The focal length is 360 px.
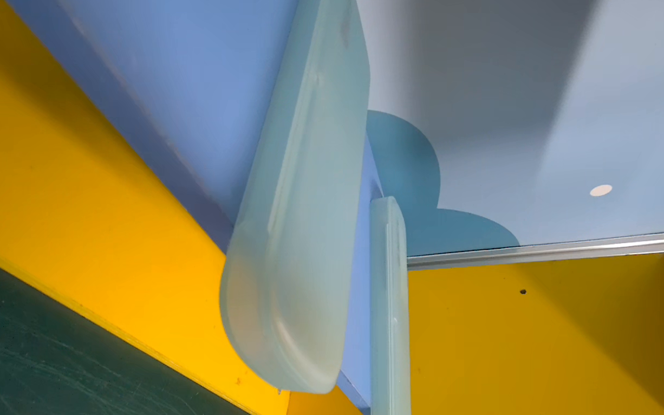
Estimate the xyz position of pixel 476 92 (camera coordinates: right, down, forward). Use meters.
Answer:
(0.156, -0.113, 0.463)

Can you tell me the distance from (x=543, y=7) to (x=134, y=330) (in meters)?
0.427

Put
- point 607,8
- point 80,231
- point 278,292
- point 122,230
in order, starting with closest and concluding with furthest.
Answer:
point 278,292 → point 80,231 → point 122,230 → point 607,8

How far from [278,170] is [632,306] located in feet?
1.347

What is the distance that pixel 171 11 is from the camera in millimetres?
105

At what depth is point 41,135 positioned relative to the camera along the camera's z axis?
0.189 metres

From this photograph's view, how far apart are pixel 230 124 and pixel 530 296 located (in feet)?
1.299

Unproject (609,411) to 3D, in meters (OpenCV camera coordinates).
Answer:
(0.243, 0.170, 0.330)

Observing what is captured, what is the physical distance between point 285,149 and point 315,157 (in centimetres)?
1.9

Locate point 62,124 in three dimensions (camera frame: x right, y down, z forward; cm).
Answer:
(-15.5, -4.4, 20.1)

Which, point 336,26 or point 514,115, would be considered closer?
point 336,26

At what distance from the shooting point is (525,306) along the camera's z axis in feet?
1.338

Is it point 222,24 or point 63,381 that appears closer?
point 222,24

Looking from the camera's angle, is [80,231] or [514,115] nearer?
[80,231]

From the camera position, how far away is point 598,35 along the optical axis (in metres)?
0.408

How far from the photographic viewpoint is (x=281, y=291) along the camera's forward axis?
0.110 m

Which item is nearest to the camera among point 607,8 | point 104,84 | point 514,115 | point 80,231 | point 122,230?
point 104,84

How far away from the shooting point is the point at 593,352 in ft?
1.192

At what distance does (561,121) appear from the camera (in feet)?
1.611

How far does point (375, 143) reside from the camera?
52.8 cm

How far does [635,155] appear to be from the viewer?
53.5 cm

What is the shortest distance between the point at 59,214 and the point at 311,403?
1.083ft

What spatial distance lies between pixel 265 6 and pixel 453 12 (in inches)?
11.14
